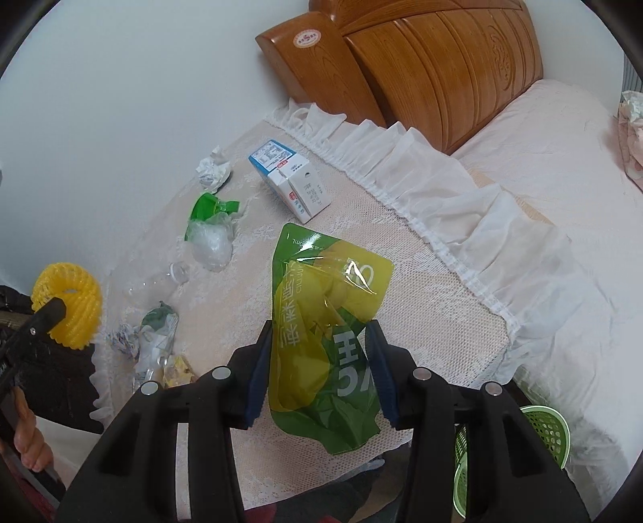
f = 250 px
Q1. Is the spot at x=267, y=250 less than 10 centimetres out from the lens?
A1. No.

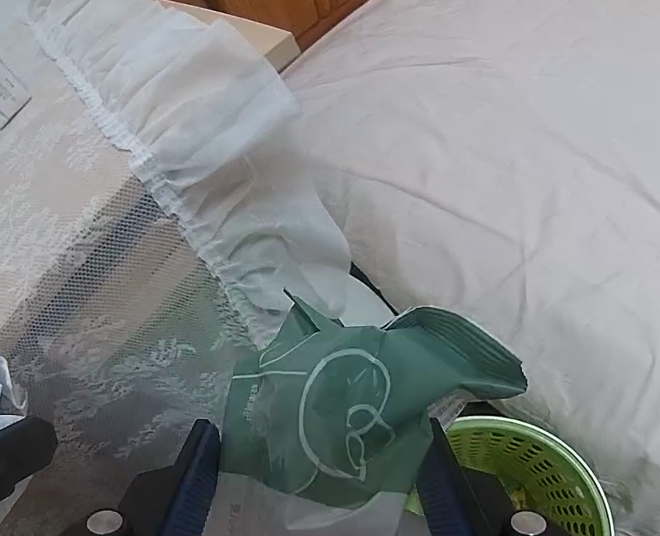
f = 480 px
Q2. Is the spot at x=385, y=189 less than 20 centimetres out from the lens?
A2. No.

